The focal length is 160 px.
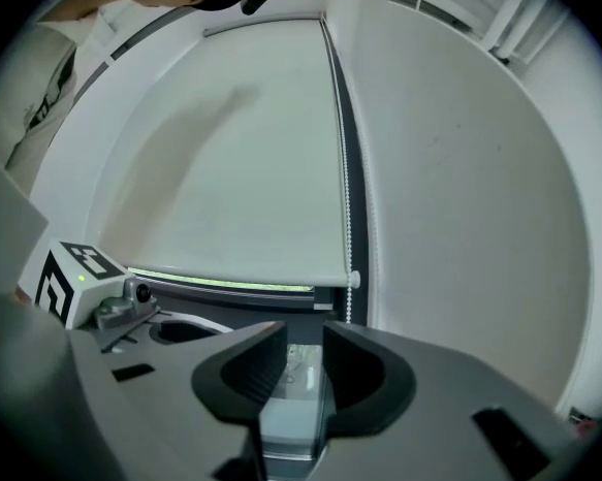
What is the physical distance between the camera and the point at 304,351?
0.254 metres

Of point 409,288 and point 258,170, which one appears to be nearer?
point 409,288

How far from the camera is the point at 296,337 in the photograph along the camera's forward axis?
0.852 ft

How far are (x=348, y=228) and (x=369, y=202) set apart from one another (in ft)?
0.191

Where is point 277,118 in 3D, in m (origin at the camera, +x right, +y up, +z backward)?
(-0.050, 0.253, -0.275)

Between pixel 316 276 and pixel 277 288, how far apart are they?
4.21 inches

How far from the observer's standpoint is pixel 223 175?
9.73 inches

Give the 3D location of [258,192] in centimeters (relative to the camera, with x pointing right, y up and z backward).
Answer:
(-6.7, 7.6, -23.7)

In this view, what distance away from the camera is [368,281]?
222 mm

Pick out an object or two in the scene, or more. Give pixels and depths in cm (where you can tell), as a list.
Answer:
- blind [231,158]: 25.5 cm
- bead chain [347,211]

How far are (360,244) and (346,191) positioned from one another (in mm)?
86

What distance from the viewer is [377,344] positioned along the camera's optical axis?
0.209ft

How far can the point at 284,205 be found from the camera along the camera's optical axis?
231mm

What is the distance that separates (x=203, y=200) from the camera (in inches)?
9.37

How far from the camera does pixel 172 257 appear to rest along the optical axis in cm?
21.8

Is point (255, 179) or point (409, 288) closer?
point (409, 288)

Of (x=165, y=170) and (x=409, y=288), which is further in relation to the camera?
(x=165, y=170)

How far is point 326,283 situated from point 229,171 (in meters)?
0.243
